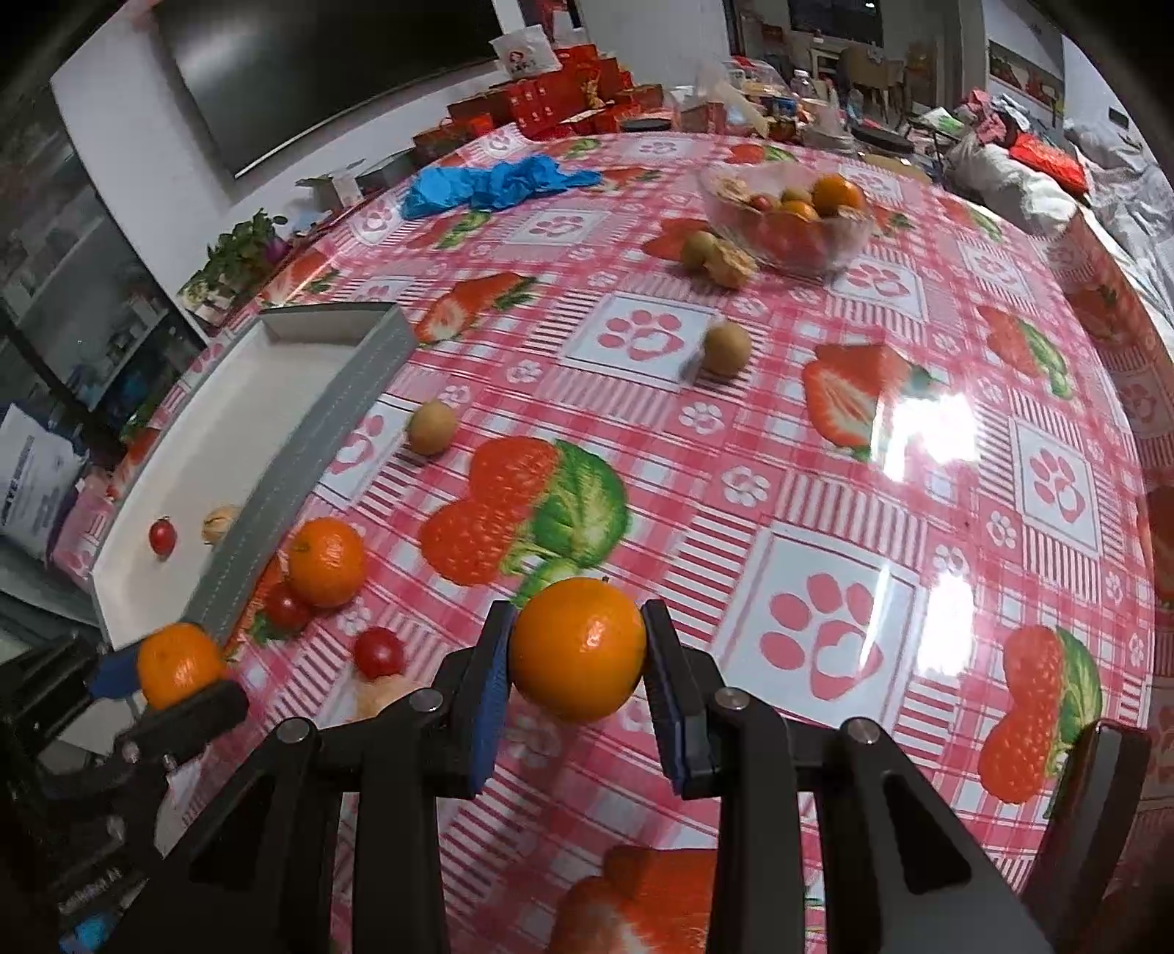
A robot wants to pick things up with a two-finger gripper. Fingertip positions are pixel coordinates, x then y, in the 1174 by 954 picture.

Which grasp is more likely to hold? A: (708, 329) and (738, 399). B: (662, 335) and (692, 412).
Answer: A

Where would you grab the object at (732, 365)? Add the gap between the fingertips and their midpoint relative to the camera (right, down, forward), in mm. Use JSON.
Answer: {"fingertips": [[682, 357], [772, 365]], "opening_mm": 45, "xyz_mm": [74, -69, 203]}

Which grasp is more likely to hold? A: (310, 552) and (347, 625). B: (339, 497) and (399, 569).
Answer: A

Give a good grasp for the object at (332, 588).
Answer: [[270, 641], [377, 525]]

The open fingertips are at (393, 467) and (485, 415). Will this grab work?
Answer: Yes

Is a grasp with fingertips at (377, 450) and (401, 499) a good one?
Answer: No

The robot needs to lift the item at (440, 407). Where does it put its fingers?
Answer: [[380, 451], [503, 426]]

